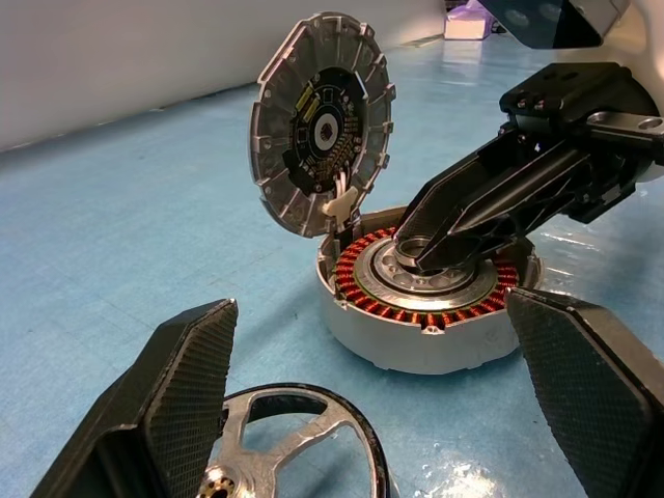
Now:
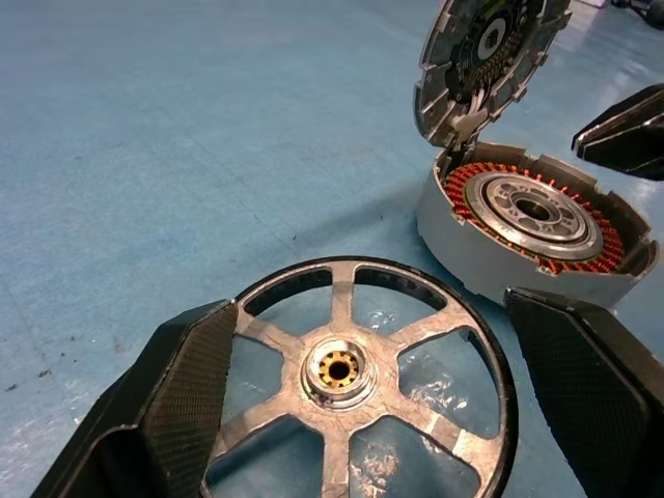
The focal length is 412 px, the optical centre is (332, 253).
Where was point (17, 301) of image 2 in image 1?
out of view
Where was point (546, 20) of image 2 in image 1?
[372, 98]
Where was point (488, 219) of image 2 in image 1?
[377, 292]
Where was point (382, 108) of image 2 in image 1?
hidden
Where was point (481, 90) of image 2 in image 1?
[342, 173]
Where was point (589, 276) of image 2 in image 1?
[480, 319]
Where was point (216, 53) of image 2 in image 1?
[126, 204]
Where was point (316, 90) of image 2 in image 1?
[223, 208]
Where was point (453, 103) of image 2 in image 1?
[314, 195]
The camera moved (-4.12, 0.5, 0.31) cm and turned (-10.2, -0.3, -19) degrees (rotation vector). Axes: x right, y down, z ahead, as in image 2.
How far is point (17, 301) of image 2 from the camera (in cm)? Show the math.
In image 1: out of view, so can't triangulate
Depth ≈ 12.1 cm
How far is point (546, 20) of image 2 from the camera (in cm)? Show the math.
In image 1: (372, 98)
Lens distortion: small
Without the rotation = (372, 98) rotated by (10.2, 0.3, 19) degrees = (443, 33)
Parallax in x = 443 - 546 = -103 px
Pixels from centre = 443 - 332 = 111 px
Depth = (focal length × move right - pixels from centre × move ahead) / parallax = (412 × (-4.12) - 111 × 0.31) / (-103) = (-1697.44 - 34.41) / (-103) = -1731.85 / (-103) = 16.8 cm
